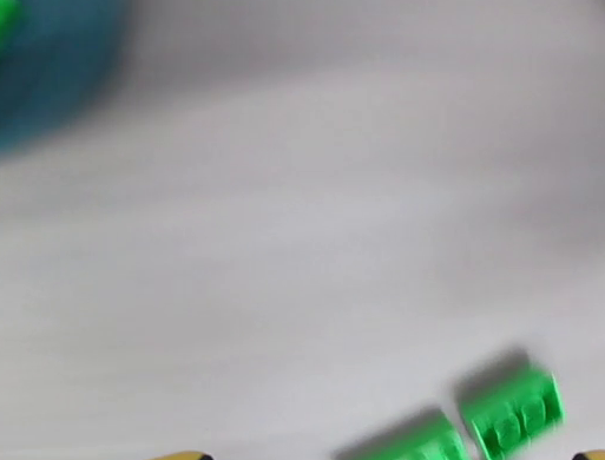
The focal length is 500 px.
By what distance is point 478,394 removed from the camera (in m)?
0.232

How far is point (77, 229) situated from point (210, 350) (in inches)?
3.20

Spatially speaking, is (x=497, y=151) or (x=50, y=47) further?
(x=497, y=151)

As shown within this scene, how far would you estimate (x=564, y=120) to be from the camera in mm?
219

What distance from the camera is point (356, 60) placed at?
8.12 inches

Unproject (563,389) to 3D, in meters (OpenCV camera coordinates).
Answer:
(0.144, 0.090, 0.238)

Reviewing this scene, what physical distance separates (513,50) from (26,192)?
9.39 inches

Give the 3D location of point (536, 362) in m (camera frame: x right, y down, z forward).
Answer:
(0.122, 0.070, 0.234)

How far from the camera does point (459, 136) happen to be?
215 millimetres

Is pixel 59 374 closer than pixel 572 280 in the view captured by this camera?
Yes

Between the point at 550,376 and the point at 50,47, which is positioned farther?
the point at 550,376

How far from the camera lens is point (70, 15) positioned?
0.617 feet

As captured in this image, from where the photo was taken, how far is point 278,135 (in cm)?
20.7

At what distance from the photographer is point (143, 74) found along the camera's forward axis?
19.8cm

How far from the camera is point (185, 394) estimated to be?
21.7 cm

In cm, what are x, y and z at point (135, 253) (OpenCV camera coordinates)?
(-7.4, 0.9, 20.7)

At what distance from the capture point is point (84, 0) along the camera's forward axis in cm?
18.8

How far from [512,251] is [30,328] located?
0.779 feet

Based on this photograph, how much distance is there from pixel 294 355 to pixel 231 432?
50mm

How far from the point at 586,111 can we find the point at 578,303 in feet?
0.339

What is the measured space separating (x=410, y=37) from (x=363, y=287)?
0.115m
